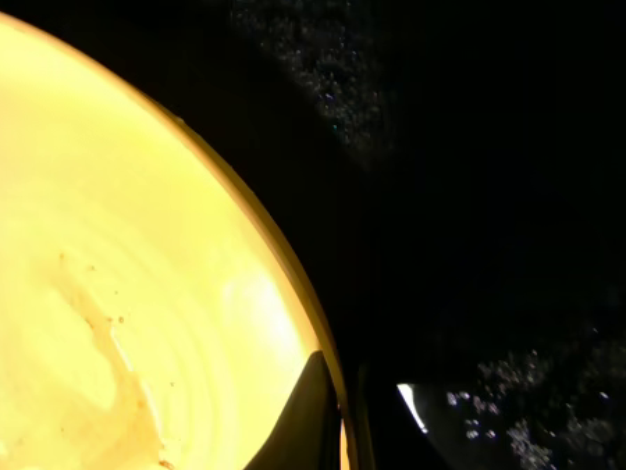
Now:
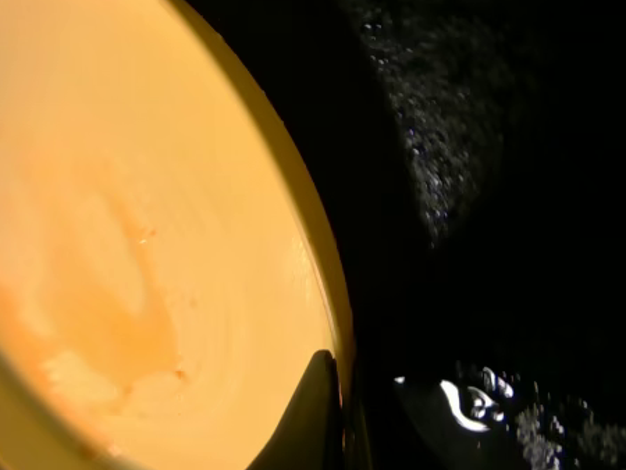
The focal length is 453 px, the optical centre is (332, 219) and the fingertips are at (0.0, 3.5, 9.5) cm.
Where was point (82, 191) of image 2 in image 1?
[36, 289]
